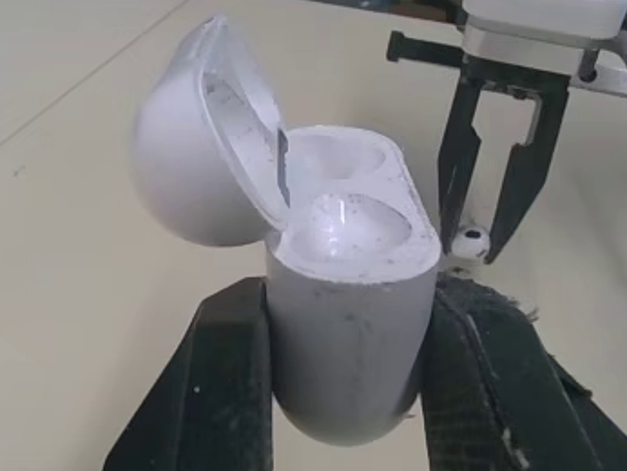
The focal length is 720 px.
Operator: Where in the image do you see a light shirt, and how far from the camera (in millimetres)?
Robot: No light shirt visible.
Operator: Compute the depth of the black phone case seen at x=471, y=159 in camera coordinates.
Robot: Can't see any black phone case.
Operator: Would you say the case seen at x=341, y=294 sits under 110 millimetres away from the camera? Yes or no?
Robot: Yes.
